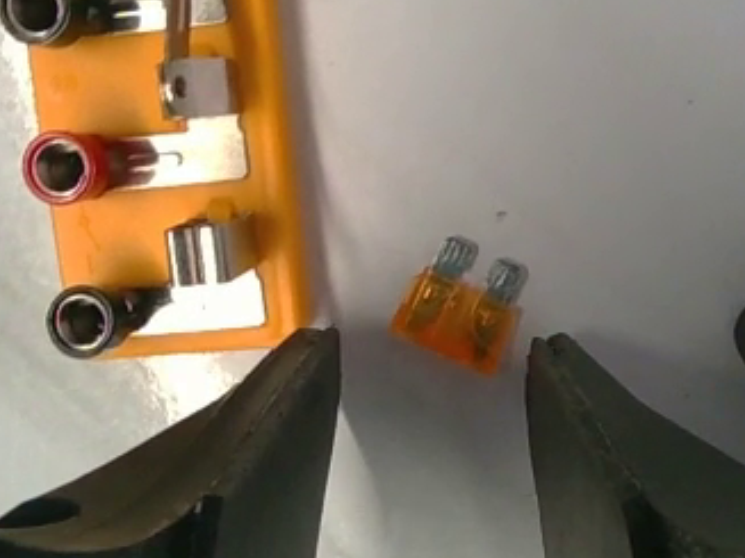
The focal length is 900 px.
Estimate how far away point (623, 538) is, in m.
0.080
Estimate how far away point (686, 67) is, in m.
0.145
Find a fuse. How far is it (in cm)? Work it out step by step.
Position in the image: (454, 317)
Opposite edges: (415, 278), (515, 326)
Size in the image = sqrt((515 - 415)**2 + (326 - 278)**2) = 111 px
Actual size ~ 1.9 cm
Distance = focal length * actual size / size in the image = 900 * 1.9 / 111 = 15.4 cm
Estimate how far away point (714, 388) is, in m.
0.153
